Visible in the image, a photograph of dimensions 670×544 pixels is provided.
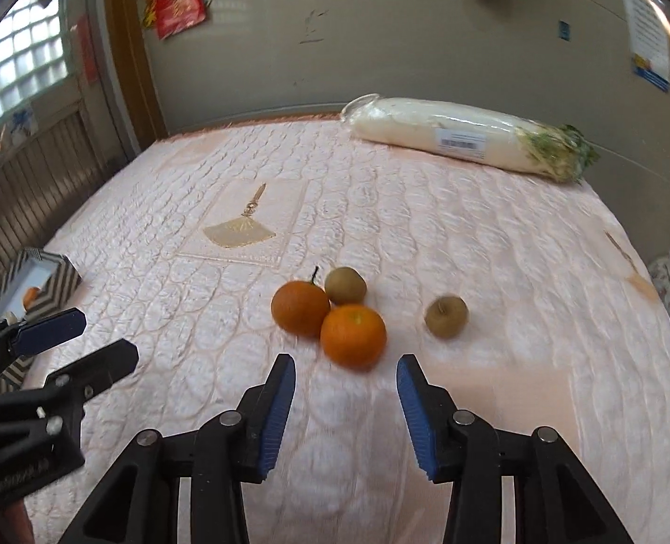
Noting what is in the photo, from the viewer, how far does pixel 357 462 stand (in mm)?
113

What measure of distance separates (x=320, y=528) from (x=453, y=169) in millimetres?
341

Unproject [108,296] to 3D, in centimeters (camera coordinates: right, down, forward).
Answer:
(-20.9, 1.9, 20.6)

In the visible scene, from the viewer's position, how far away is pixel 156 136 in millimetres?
651

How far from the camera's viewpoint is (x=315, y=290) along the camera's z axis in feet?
0.516

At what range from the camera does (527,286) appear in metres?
0.174

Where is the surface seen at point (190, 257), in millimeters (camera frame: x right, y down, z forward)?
(-126, -14, 230)

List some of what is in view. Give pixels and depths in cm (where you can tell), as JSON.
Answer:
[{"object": "striped box", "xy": [41, 280]}, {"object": "wrapped white radish", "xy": [465, 137], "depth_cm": 28.0}]

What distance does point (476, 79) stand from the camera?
469 millimetres

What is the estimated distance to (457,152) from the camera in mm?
298

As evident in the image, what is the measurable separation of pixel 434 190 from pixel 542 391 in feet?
0.685

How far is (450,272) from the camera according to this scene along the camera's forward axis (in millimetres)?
191

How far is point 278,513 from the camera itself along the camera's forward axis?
0.096 meters

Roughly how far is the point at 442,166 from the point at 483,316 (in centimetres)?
20.6

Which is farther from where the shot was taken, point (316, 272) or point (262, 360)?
point (316, 272)

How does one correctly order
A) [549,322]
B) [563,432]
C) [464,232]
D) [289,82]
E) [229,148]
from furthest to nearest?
[289,82] → [229,148] → [464,232] → [549,322] → [563,432]

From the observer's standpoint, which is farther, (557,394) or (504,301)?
(504,301)

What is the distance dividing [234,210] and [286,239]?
8.3 cm
